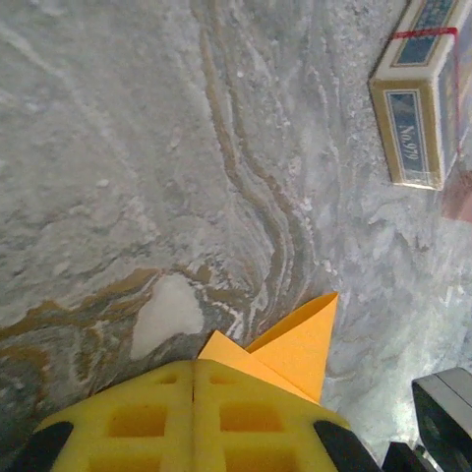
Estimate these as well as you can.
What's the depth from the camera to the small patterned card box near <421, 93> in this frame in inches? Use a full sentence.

The small patterned card box near <421, 93> appears at a camera distance of 4.7 in.

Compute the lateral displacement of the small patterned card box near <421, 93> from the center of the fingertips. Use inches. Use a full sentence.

Taken left-right from the claw, the small patterned card box near <421, 93> is located 2.8 in right.

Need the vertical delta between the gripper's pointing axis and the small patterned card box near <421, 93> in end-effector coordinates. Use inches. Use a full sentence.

On the wrist cam picture, the small patterned card box near <421, 93> is away from where the fingers aim, vertically, by 2.4 in up.

